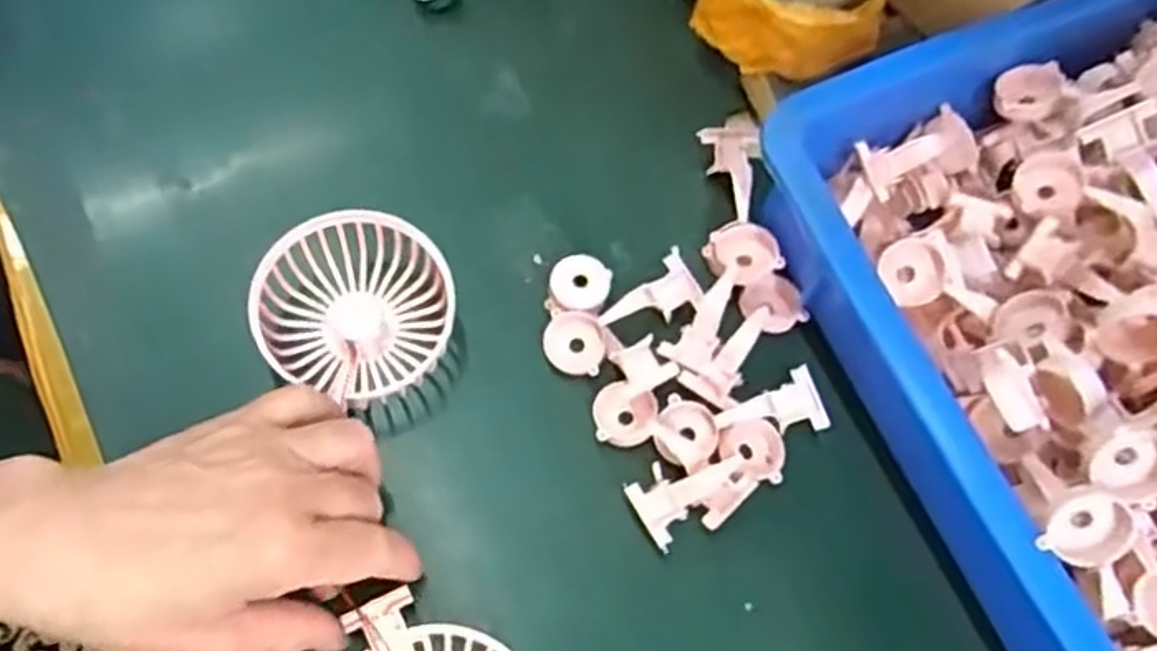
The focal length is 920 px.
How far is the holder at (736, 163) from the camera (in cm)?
44.6
